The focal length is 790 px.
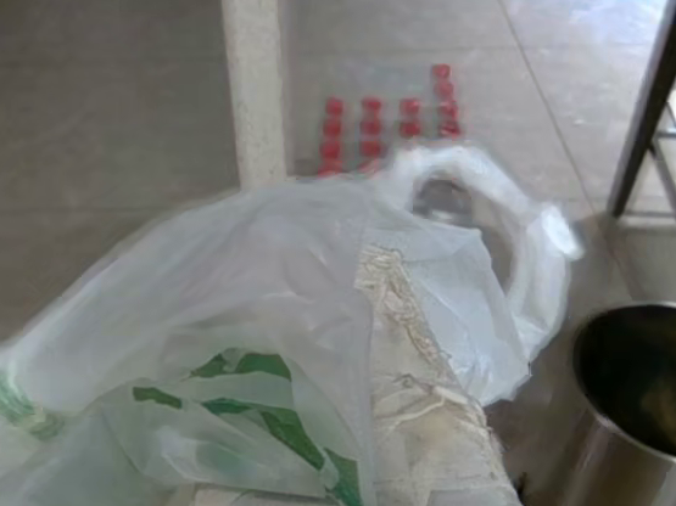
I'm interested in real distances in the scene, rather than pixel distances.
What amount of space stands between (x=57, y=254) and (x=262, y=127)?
2.654 feet

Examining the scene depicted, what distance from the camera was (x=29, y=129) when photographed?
166.4 cm

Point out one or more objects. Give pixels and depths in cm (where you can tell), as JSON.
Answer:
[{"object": "steel bin", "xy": [646, 500], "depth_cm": 69.8}, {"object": "see-through whitish trash bag", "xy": [110, 354]}]

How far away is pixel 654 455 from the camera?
0.661m

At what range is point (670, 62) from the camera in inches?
47.83

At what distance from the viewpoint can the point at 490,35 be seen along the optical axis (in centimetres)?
200.0

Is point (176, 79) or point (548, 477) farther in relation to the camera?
point (176, 79)

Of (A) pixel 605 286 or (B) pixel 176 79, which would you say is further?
(B) pixel 176 79

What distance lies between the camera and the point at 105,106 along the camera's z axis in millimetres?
1739

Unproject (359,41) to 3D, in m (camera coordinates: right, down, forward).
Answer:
(0.046, -0.513, 1.980)

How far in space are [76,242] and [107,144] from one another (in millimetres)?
331

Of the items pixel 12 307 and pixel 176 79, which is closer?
pixel 12 307

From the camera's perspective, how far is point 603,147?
160.9cm

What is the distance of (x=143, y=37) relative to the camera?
202.3cm

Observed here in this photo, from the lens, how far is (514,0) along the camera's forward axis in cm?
217.1

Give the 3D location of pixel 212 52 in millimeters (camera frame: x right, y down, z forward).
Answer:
(-312, -485, 1933)

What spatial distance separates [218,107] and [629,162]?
0.840 metres

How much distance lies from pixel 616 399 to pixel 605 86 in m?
1.104
